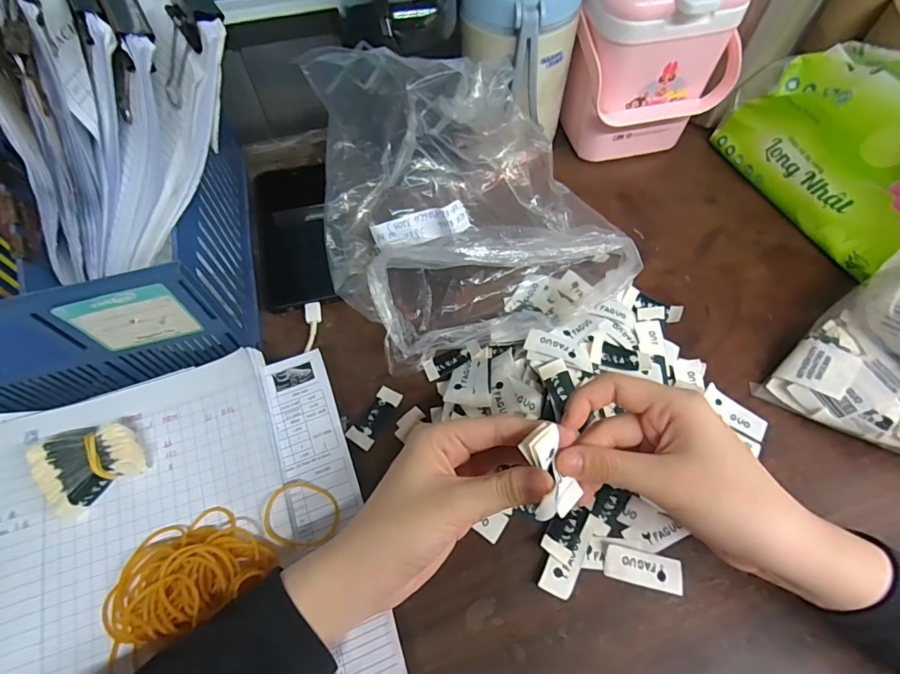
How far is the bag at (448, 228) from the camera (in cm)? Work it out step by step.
Opposite edges: (326, 46), (418, 369)
True size ≈ 25.2 cm
Size in pixels = sqrt((418 - 326)^2 + (369 - 46)^2) = 336 px
Focal length ≈ 460 px
Distance from the camera = focal length * true size / size in pixels = 460 * 25.2 / 336 = 34.5 cm
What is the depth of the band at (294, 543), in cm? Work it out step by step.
Opposite edges: (262, 514), (339, 514)
True size ≈ 4.8 cm
Size in pixels = 339 - 262 = 77 px
Distance from the camera = focal length * true size / size in pixels = 460 * 4.8 / 77 = 28.7 cm
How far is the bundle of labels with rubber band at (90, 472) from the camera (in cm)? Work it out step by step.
Opposite edges: (39, 489), (136, 431)
True size ≈ 6.9 cm
Size in pixels = sqrt((136 - 39)^2 + (489 - 431)^2) = 113 px
Distance from the camera = focal length * true size / size in pixels = 460 * 6.9 / 113 = 28.1 cm
